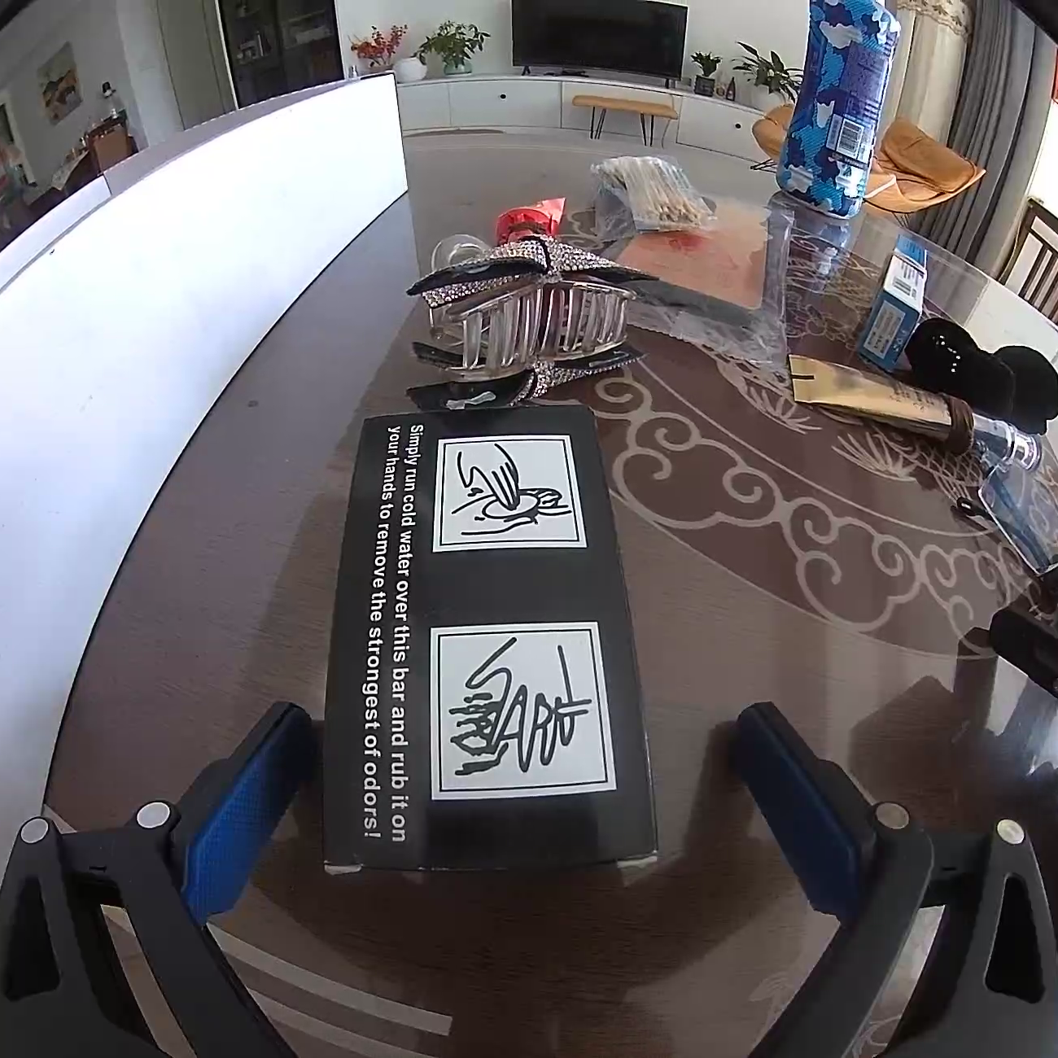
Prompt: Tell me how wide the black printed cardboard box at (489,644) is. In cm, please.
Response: Around 6.0 cm.

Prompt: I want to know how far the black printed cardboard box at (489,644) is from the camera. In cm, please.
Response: Around 9.6 cm.

